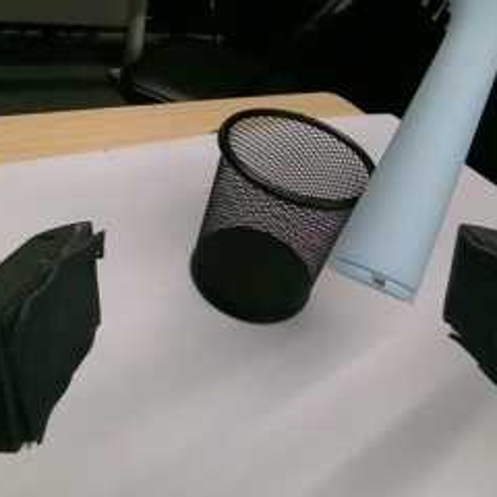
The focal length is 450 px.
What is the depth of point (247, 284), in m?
0.26
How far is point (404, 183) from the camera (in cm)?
14.7
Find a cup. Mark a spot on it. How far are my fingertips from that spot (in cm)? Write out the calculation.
Where the fingertips would meet: at (284, 256), depth ≈ 11.2 cm
Cup: at (295, 170), depth ≈ 29.3 cm
Ahead = object depth - fingertip depth = 29.3 - 11.2 = 18.1 cm
Right of the fingertips ≈ 2.3 cm
Down from the fingertips ≈ -5.3 cm
Distance = sqrt(ahead^2 + right^2 + down^2) = sqrt(18.1^2 + 2.3^2 + (-5.3)^2) = 19.0 cm
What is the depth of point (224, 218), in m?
0.24
